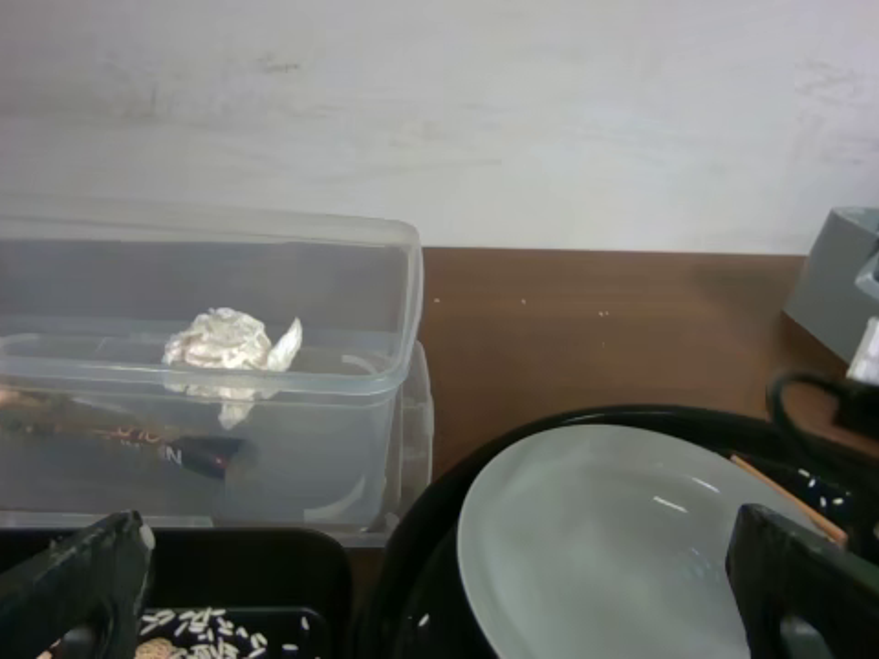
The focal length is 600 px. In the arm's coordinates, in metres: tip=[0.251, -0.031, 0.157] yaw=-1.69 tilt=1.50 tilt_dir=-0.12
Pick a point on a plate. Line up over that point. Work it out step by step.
Plate: pixel (603, 504)
Where the gripper would land: below the image
Gap right in the image ≈ 0.101 m
Gap up in the image ≈ 0.170 m
Image right, in the arm's axes = (cos(yaw), sin(yaw)) = (cos(-1.69), sin(-1.69)) = (-0.119, -0.993)
Image up, in the arm's axes = (-sin(yaw), cos(yaw)) = (0.993, -0.119)
Move = gap right · image right + gap up · image up = 0.101 · (-0.119, -0.993) + 0.170 · (0.993, -0.119) = (0.157, -0.121) m
New position = tip + move = (0.251, -0.031) + (0.157, -0.121) = (0.408, -0.152) m
Length of the move = √(0.157² + (-0.121)²) = 0.198 m
Lined up to begin with (within 0.02 m)? 0.198 ≥ 0.02, so no
